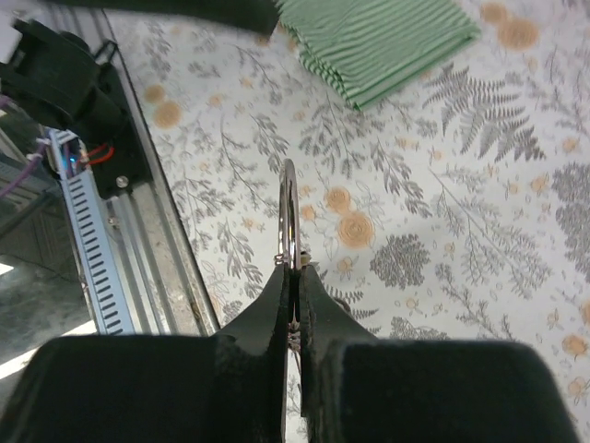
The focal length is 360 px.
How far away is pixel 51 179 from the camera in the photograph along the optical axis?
18.85 inches

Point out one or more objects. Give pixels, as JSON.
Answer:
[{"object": "keyring", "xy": [289, 212]}]

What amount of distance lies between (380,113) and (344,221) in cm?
14.0

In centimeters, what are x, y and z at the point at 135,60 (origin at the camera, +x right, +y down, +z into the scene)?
(-22.9, -23.3, 50.5)

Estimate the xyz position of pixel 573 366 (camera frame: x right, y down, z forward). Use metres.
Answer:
(0.262, 0.134, 0.339)

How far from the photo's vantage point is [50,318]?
1.405 feet

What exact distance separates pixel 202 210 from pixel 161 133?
125 mm

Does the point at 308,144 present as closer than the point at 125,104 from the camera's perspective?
Yes

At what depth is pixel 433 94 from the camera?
42.9 cm

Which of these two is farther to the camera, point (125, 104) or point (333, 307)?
point (125, 104)

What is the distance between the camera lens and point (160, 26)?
0.51 meters

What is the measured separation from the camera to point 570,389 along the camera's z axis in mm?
335

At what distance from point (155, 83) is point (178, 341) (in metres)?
0.53

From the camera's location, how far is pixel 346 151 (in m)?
0.43

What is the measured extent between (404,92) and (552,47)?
0.592 ft

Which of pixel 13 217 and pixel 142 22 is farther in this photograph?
pixel 142 22

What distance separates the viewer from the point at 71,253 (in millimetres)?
446

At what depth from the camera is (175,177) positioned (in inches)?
17.71
